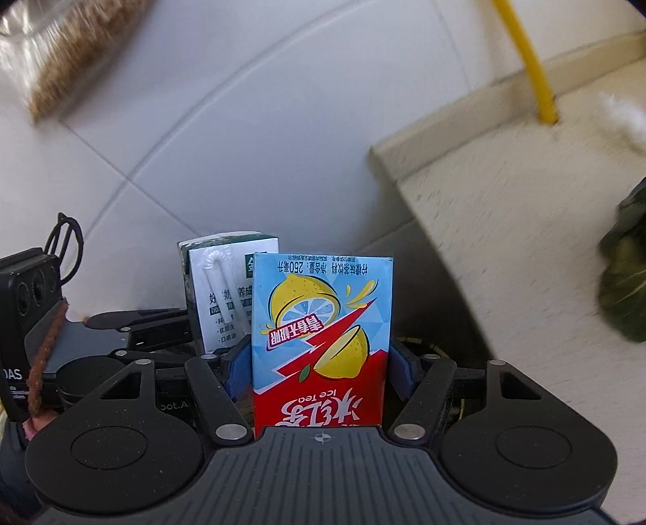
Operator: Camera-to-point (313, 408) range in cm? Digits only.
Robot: 11.0
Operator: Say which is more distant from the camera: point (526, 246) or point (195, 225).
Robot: point (195, 225)
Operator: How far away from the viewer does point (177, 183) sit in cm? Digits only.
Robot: 28.5
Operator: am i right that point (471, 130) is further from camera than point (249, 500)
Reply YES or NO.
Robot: YES
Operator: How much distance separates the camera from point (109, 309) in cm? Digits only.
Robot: 40.3
